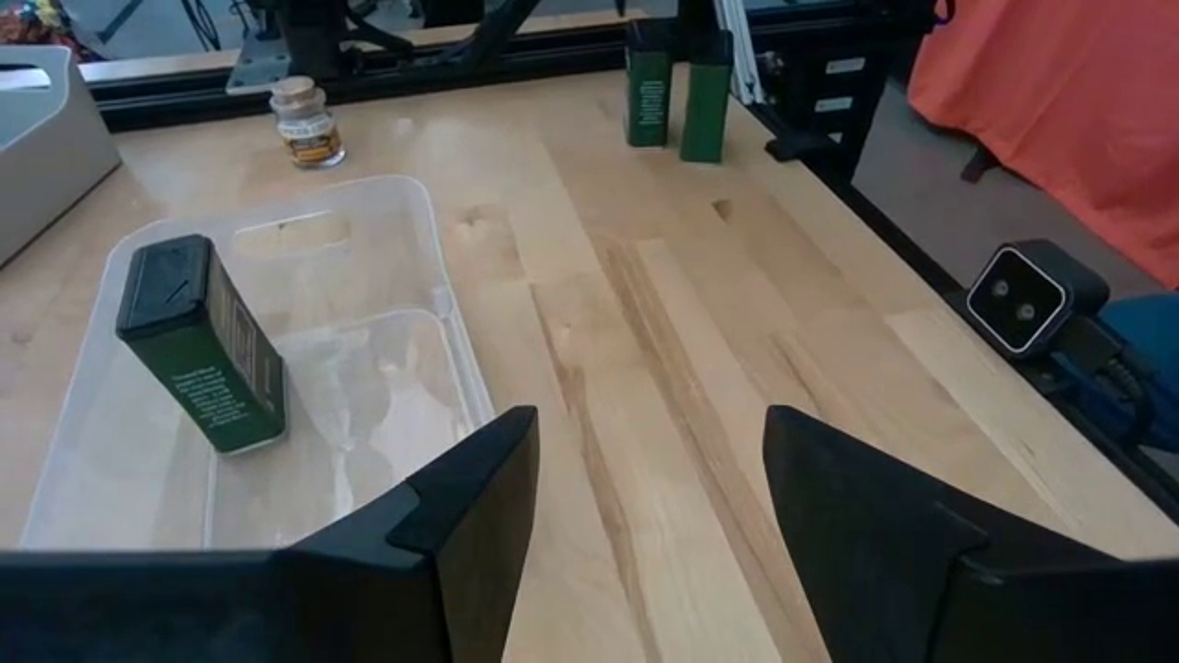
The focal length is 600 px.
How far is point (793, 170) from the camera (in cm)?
45.6
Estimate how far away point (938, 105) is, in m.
2.211
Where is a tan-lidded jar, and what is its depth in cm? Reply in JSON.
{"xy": [308, 131], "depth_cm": 44.9}
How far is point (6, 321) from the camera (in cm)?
34.6
